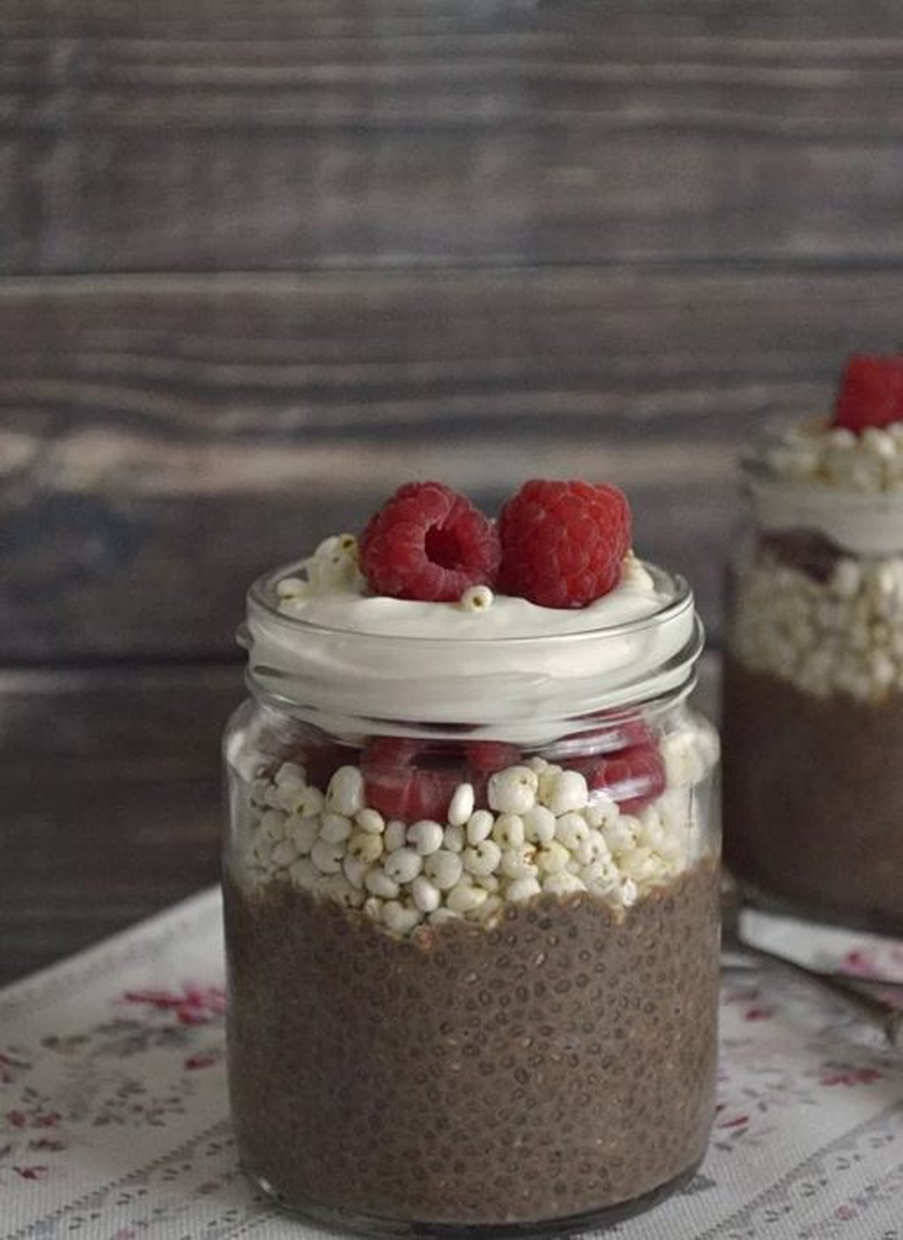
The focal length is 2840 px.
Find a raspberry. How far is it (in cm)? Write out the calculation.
Location: (429, 544)
Endpoints: (362, 546), (498, 542)
Span in pixels = √((498 − 362)² + (546 − 542)²) = 136 px
Real span ≈ 1.9 cm
Distance = focal length × real span / span in pixels = 2840 × 1.9 / 136 = 39.7 cm
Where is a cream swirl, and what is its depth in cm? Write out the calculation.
Location: (470, 656)
Endpoints: (250, 663), (696, 652)
Span in pixels = √((696 − 250)² + (663 − 652)²) = 446 px
Real span ≈ 6.1 cm
Distance = focal length × real span / span in pixels = 2840 × 6.1 / 446 = 38.8 cm
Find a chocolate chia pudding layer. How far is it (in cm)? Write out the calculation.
Location: (473, 1053)
Endpoints: (232, 1067), (714, 1042)
Span in pixels = √((714 − 232)² + (1067 − 1042)²) = 483 px
Real span ≈ 6.8 cm
Distance = focal length × real span / span in pixels = 2840 × 6.8 / 483 = 40.0 cm
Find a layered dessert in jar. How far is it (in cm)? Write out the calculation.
Location: (475, 870)
Endpoints: (464, 1232), (480, 514)
Span in pixels = √((480 − 464)² + (1232 − 514)²) = 718 px
Real span ≈ 10.0 cm
Distance = focal length × real span / span in pixels = 2840 × 10.0 / 718 = 39.6 cm
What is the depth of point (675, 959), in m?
0.406
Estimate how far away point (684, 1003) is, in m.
0.409
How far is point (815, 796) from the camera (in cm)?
48.9
